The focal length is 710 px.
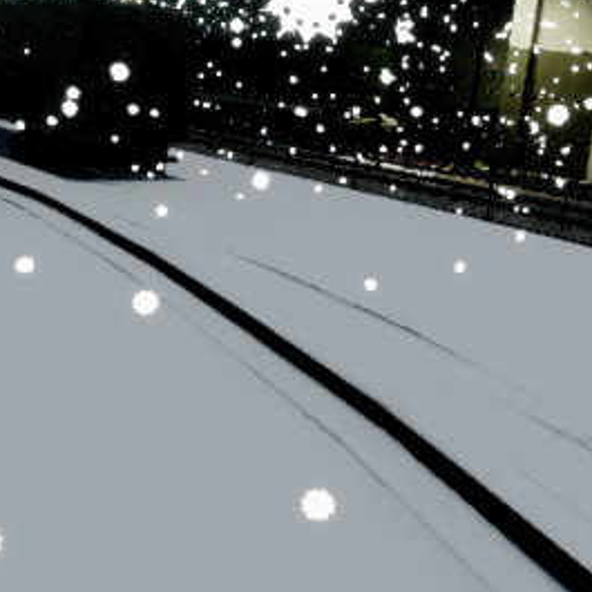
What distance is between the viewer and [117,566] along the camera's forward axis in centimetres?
413

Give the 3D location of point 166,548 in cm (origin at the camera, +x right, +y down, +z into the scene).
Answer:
(-71, 140, 430)

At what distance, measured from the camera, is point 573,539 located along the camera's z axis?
415cm

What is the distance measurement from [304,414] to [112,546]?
6.89 feet

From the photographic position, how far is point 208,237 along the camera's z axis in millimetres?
10956

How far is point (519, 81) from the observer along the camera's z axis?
92.1 ft

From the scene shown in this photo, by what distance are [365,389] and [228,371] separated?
4.72ft

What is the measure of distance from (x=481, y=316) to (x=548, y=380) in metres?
1.84

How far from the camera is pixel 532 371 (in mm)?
6705

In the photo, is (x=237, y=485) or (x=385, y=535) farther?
(x=237, y=485)

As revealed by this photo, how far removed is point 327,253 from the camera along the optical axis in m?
10.7

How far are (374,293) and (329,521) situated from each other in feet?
14.6

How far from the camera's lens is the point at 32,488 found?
188 inches

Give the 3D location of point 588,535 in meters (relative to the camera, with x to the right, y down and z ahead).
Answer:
(1.71, 1.36, 4.19)

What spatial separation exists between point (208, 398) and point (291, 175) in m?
14.7

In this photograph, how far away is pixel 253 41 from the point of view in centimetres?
2823

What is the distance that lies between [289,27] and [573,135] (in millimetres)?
29053

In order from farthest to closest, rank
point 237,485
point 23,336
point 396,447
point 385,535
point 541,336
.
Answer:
point 541,336
point 23,336
point 396,447
point 237,485
point 385,535

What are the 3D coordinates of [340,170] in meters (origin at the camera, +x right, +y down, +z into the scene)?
(1.36, -3.70, 20.40)

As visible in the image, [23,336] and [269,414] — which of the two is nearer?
[269,414]

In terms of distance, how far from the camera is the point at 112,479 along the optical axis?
4.92 metres

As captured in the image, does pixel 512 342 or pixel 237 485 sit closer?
pixel 237 485

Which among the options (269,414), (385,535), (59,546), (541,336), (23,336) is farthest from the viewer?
(541,336)
